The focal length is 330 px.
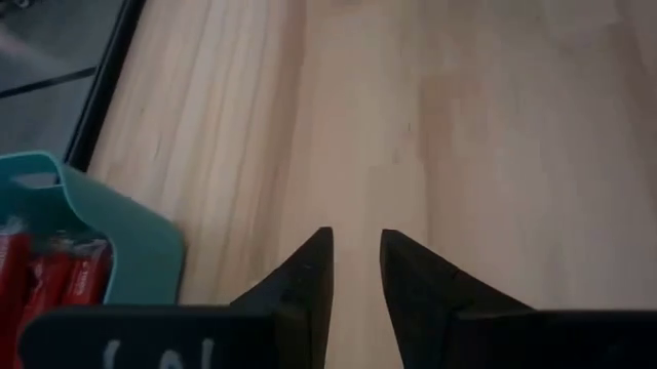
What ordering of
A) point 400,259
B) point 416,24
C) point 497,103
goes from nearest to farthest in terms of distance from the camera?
1. point 400,259
2. point 497,103
3. point 416,24

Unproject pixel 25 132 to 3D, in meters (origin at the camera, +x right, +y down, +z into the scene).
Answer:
(-2.110, -0.377, 2.270)

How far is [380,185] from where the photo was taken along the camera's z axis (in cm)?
25.4

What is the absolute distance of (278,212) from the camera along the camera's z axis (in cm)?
27.7

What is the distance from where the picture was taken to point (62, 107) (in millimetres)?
2254

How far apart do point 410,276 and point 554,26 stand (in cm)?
27.0

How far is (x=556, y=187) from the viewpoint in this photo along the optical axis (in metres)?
0.21

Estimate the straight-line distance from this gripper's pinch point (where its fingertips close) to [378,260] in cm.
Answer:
13.1

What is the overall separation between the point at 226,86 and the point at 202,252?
0.589 feet

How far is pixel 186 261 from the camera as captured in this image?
0.957 ft

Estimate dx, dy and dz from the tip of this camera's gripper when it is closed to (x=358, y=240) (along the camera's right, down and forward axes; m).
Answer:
(0.010, 0.020, 0.135)

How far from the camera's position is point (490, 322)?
48mm

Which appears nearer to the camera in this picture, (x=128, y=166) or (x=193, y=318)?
(x=193, y=318)

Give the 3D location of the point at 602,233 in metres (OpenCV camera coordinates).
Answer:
(0.160, 0.027, 0.194)

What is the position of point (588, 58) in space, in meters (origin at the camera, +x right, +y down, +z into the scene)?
(0.182, -0.091, 0.232)

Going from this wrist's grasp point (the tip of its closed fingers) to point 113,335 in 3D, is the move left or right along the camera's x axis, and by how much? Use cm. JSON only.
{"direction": "left", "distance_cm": 3.2}

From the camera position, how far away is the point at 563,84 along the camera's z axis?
23.2cm

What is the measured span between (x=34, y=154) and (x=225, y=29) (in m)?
0.26

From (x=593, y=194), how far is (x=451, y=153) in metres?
0.09

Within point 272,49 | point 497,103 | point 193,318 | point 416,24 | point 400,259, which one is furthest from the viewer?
point 272,49

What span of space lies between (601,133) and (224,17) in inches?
15.90

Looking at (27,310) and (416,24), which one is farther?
(416,24)

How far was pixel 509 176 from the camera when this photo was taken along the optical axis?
0.733 feet

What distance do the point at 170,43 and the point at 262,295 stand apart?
1.528ft

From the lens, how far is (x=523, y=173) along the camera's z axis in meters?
0.22

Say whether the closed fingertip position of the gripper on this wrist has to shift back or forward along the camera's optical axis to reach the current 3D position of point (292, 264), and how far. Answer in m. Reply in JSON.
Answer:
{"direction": "back", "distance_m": 0.033}

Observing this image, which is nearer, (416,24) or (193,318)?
(193,318)
